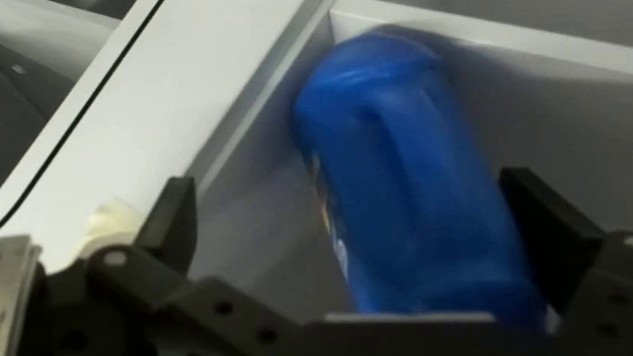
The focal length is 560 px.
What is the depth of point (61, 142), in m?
0.184
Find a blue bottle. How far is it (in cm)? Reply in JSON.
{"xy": [413, 162], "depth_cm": 15.1}
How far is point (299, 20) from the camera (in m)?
0.196
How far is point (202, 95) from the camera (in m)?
0.181
